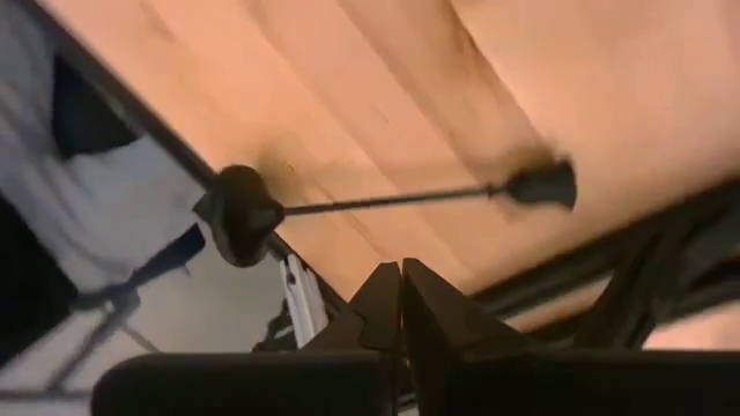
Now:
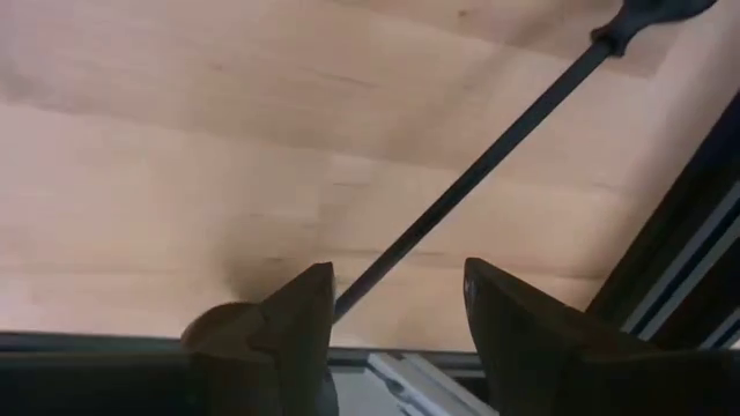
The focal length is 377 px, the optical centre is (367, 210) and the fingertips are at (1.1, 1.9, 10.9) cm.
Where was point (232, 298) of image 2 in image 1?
[252, 166]
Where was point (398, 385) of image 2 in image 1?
[293, 279]
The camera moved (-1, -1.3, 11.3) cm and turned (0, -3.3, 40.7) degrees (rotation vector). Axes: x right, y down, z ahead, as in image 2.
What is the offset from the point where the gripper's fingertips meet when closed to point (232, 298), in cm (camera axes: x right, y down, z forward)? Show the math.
Match in image 1: (252, 166)
Lens distortion: small
Corrected for the turn = (252, 166) rotated by (0, 3.3, -40.7) degrees = (273, 244)
Disparity in y = 244 - 298 = -54 px
Pixels from centre = 244 - 210 = 34 px
Depth = (focal length · move down - pixels from centre · move ahead) / disparity = (377 · (-1.3) - 34 · 11.3) / (-54) = (-490.1 - 384.2) / (-54) = -874.3 / (-54) = 16.2 cm
Right of the camera = (x - centre x) · depth / focal length = (232 - 367) · 16.2 / 377 = -5.8 cm
Down from the camera = (y - centre y) · depth / focal length = (298 - 210) · 16.2 / 377 = 3.8 cm
Offset = (right, down, depth) - fingertips = (-5.8, 3.8, 16.2) - (1.1, 1.9, 10.9) = (-6.9, 1.9, 5.3) cm
If I closed now, would that point be between the fingertips? no
